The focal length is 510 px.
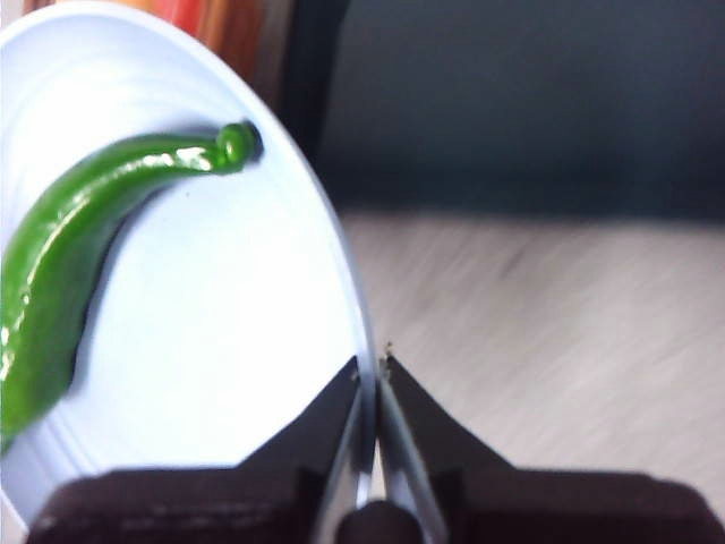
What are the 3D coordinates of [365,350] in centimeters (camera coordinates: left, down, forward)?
(0.1, 1.8, 11.7)

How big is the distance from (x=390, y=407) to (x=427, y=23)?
0.766ft

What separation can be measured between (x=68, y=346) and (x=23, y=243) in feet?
0.14

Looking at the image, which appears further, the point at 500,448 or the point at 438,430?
the point at 500,448

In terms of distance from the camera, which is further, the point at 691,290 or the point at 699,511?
the point at 691,290

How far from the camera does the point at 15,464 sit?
201 mm

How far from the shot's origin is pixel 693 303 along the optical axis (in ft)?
0.69

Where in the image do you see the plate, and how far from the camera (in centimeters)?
(250, 341), 16.7 centimeters

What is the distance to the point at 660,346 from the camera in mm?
214

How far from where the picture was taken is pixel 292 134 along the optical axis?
0.31m

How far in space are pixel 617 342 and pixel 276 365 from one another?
149mm

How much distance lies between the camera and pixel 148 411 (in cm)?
19.1

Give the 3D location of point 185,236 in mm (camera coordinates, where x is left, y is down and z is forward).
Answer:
(62, -11, 171)

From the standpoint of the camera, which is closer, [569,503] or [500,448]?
[569,503]

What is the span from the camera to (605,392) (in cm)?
22.3

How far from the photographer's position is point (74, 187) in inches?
6.49

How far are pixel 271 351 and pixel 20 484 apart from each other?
0.13 meters

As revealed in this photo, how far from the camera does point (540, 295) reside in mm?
239
